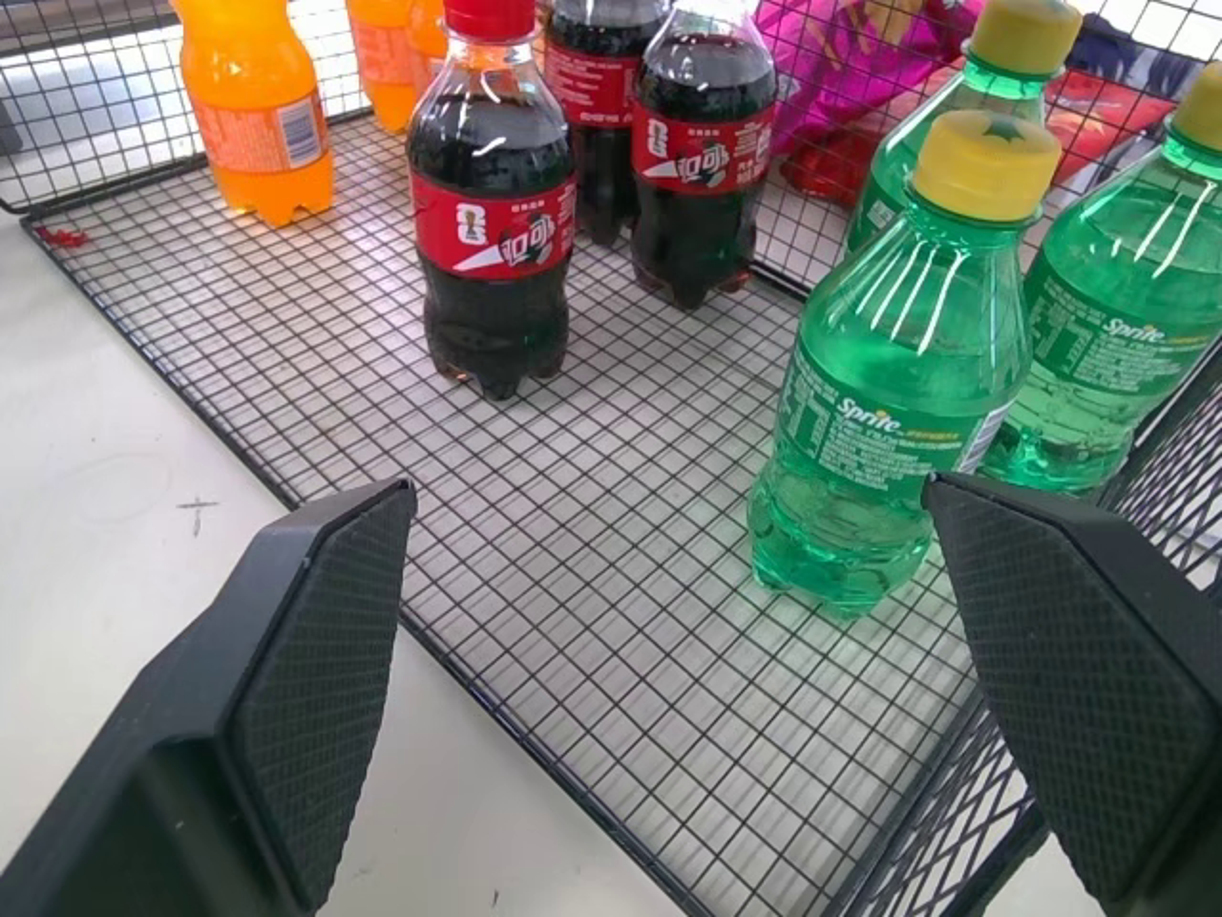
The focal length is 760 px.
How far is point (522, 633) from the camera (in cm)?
25.5
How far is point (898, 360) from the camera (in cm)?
19.2
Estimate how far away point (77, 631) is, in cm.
24.4
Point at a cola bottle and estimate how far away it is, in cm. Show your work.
Pixel: (489, 153)
Edges: (414, 205), (576, 189)
Apparent size = sqrt((576 - 414)^2 + (205 - 189)^2) = 163 px
Real size ≈ 6.0 cm
Distance = focal length * real size / apparent size = 760 * 6.0 / 163 = 28.0 cm
